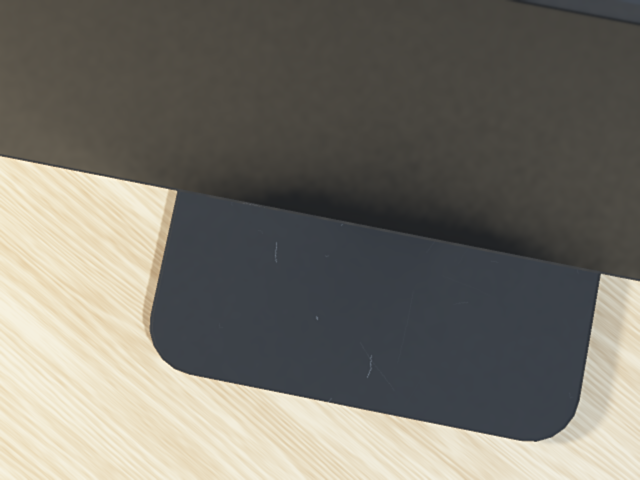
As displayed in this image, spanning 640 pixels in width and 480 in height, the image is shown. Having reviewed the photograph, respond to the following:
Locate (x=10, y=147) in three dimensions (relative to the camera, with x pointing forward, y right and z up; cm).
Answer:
(46.7, -13.1, 3.9)

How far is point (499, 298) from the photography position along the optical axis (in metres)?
0.558

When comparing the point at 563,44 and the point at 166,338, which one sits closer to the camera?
the point at 563,44

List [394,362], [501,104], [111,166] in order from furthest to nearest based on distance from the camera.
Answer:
[394,362] → [111,166] → [501,104]

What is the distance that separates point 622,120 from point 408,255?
0.316 metres

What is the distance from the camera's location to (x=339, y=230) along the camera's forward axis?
56.3 centimetres

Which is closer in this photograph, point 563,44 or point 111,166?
point 563,44

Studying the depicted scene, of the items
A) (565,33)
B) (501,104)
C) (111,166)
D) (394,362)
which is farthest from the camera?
(394,362)

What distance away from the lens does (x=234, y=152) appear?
37.8cm

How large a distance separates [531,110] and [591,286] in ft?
1.056

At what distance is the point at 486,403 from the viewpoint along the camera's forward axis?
0.552m

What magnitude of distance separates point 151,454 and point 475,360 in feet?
0.558

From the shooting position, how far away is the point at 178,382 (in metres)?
0.563

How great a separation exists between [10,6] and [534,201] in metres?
0.180

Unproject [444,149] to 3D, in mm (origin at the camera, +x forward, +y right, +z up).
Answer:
(311, 35, 25)

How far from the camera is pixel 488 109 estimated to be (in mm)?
260

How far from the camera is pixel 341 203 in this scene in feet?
1.445

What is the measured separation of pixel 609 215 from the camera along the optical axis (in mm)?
357

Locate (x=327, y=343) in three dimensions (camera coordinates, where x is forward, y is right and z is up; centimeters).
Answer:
(55.6, 0.4, -5.2)

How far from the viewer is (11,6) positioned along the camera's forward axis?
0.254 m

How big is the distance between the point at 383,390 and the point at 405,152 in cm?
25.0

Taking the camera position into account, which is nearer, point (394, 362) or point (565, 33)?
point (565, 33)

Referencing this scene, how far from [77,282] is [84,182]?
5.2 cm
